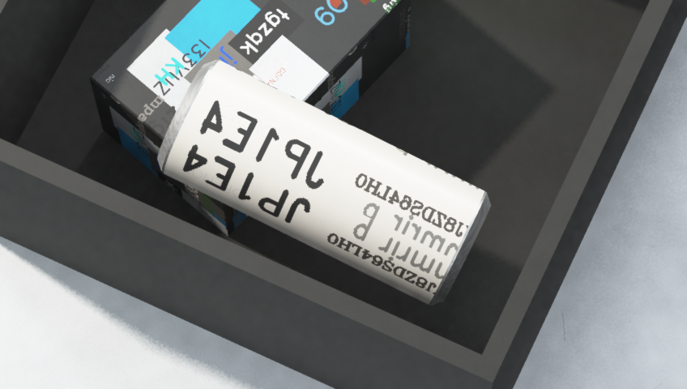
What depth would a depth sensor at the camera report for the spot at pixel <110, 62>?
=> 3.9 ft
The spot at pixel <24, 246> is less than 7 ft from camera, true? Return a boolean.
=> true
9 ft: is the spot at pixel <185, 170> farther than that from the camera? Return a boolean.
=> false
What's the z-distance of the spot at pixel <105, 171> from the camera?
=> 4.1 ft
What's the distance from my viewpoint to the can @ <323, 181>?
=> 3.7 ft
